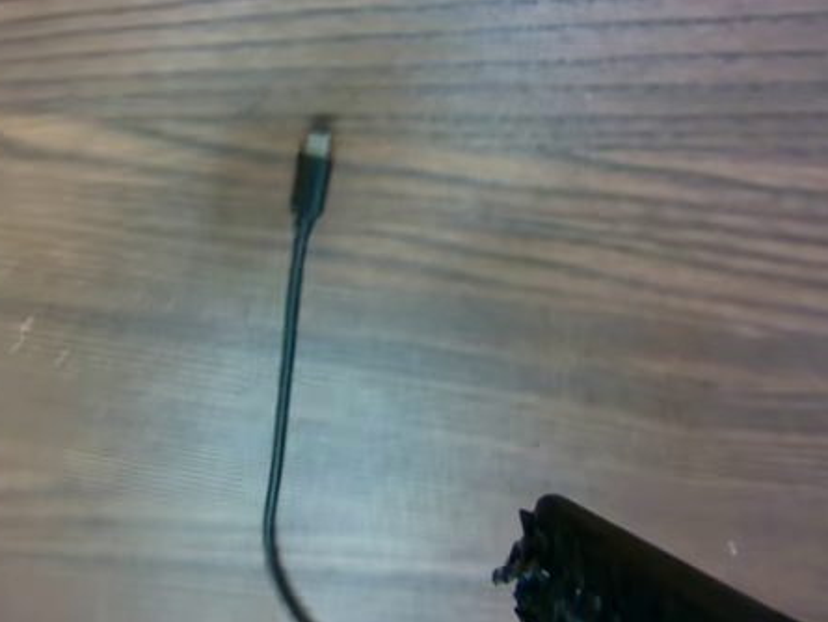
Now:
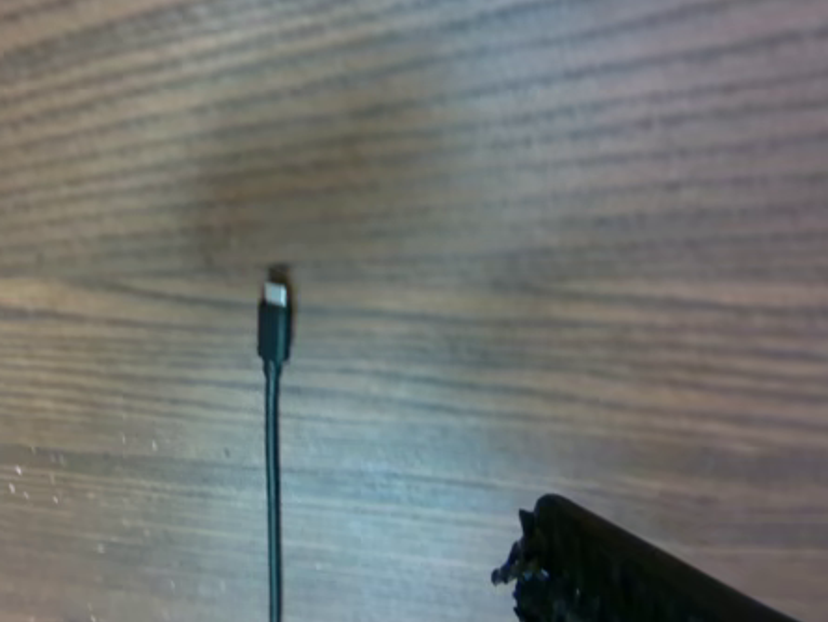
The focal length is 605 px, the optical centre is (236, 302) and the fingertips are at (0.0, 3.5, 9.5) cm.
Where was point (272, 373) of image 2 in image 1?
[302, 232]
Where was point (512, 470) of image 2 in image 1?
[527, 345]
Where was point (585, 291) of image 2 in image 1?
[625, 163]
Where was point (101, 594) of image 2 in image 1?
[96, 461]
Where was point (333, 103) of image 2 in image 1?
out of view
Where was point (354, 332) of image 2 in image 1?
[388, 193]
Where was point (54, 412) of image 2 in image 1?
[68, 265]
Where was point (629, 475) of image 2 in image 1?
[639, 356]
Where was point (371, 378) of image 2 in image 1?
[398, 244]
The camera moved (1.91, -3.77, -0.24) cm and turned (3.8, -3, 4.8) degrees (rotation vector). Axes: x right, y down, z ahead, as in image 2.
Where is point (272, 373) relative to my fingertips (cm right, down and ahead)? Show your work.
In image 1: (302, 232)
Lens distortion: small
Corrected for the turn = (302, 232) rotated by (-3.8, 3, -4.8) degrees = (329, 265)
Disparity in y = 265 - 373 = -108 px
Pixels from centre = 265 - 302 = -37 px
Depth = (focal length * move down - pixels from centre * move ahead) / disparity = (605 * (-3.77) - (-37) * (-0.24)) / (-108) = (-2280.85 - 8.88) / (-108) = -2289.73 / (-108) = 21.2 cm
Right of the camera = (x - centre x) * depth / focal length = (272 - 236) * 21.2 / 605 = 1.3 cm
Down from the camera = (y - centre y) * depth / focal length = (373 - 302) * 21.2 / 605 = 2.5 cm
Offset = (right, down, depth) - fingertips = (1.3, 2.5, 21.2) - (0.0, 3.5, 9.5) = (1.3, -1.0, 11.7) cm
Would closing now pinch that exact spot? no
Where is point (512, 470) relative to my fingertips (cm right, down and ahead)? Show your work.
In image 1: (527, 345)
Lens distortion: small
Corrected for the turn = (527, 345) rotated by (-3.8, 3, -4.8) degrees = (573, 361)
Disparity in y = 361 - 470 = -109 px
Pixels from centre = 361 - 302 = 59 px
Depth = (focal length * move down - pixels from centre * move ahead) / disparity = (605 * (-3.77) - 59 * (-0.24)) / (-109) = (-2280.85 - (-14.16)) / (-109) = -2266.69 / (-109) = 20.8 cm
Right of the camera = (x - centre x) * depth / focal length = (512 - 236) * 20.8 / 605 = 9.5 cm
Down from the camera = (y - centre y) * depth / focal length = (470 - 302) * 20.8 / 605 = 5.8 cm
Offset = (right, down, depth) - fingertips = (9.5, 5.8, 20.8) - (0.0, 3.5, 9.5) = (9.5, 2.3, 11.3) cm
Would closing now pinch that exact spot? no
